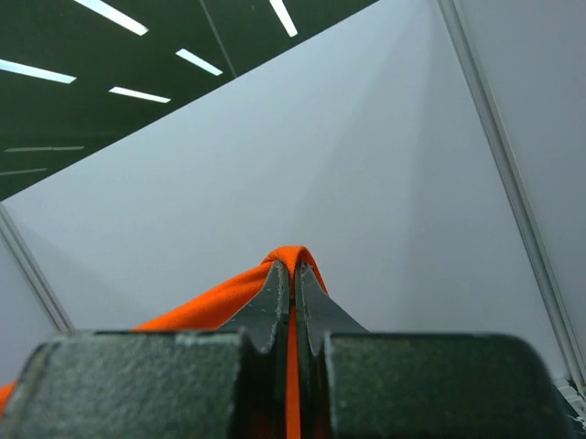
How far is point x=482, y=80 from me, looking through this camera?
70.5 cm
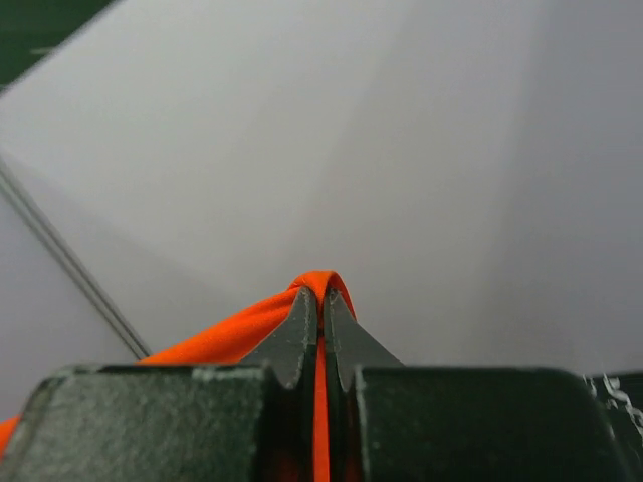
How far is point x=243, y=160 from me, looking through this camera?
70.3 cm
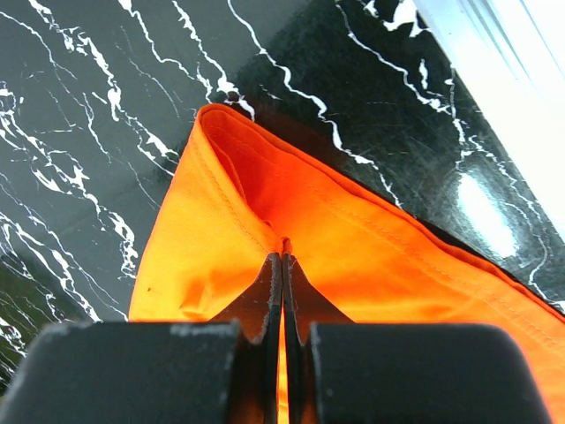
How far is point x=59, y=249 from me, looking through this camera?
32.3 cm
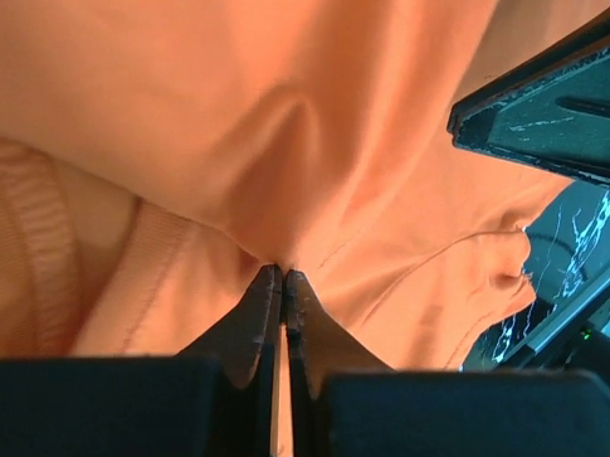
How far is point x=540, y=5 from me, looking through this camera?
22.6 cm
